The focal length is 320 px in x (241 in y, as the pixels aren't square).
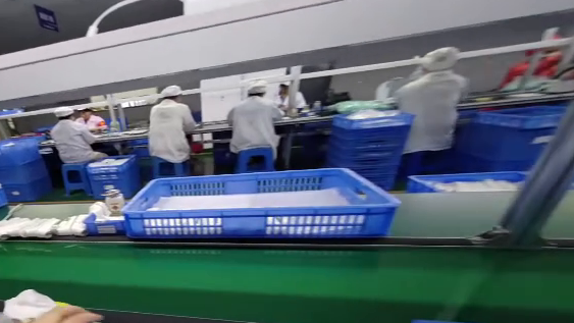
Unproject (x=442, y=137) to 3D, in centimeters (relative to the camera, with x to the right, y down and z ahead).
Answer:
(38.3, -6.1, 121.6)

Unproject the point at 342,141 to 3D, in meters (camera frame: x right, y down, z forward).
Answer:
(0.156, -0.071, 1.269)

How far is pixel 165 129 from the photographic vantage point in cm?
134.0

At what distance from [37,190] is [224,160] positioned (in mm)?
867

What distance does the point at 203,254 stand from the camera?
54.6cm

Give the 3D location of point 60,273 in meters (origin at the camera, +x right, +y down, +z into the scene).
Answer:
(-0.395, 0.258, 0.470)

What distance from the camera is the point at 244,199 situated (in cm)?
74.1

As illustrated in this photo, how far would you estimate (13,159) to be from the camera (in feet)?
3.428

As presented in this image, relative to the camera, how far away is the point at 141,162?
136.4 centimetres

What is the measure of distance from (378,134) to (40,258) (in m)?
1.076

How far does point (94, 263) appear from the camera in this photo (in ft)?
1.621

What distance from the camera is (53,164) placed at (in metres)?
1.209

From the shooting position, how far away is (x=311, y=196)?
752 mm

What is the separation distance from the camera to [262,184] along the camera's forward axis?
2.437 ft
